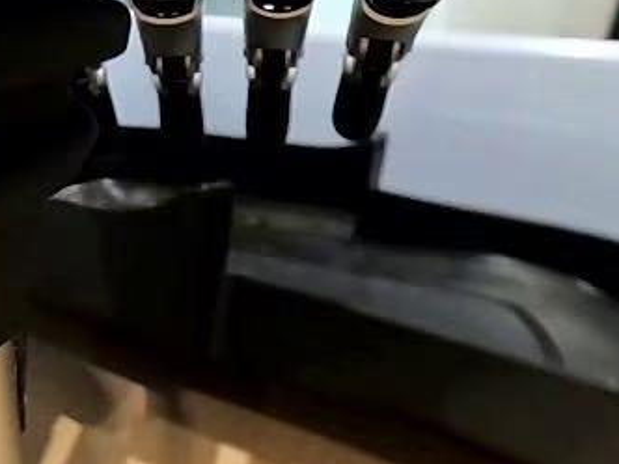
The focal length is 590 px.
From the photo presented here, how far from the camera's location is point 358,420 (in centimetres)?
20.0

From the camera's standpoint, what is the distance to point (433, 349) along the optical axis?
0.157 m

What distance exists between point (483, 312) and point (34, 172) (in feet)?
0.700

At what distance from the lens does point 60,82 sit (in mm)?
61

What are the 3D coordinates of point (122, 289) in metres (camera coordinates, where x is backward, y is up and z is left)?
(-0.179, -0.018, 0.059)

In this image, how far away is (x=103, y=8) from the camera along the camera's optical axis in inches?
2.46

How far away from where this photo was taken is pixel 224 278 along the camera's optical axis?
6.70 inches

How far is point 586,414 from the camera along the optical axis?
14.7 centimetres

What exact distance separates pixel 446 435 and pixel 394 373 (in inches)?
1.87

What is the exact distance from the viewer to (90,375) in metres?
0.212

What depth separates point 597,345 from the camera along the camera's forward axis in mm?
238

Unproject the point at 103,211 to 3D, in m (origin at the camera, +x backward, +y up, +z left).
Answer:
(-0.172, 0.006, 0.062)

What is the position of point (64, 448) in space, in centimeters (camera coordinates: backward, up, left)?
(-18.4, -7.1, 8.1)

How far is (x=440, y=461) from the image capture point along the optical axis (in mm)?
186
